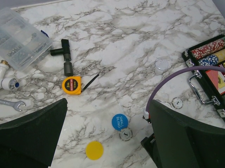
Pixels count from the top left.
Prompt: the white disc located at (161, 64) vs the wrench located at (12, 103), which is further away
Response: It would be the white disc.

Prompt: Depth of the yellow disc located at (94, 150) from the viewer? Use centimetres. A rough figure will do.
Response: The camera is 39 cm from the yellow disc located at (94, 150).

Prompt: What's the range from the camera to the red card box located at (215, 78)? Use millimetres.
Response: That's 476 mm.

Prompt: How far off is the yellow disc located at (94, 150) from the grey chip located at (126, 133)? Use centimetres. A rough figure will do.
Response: I get 10 cm.

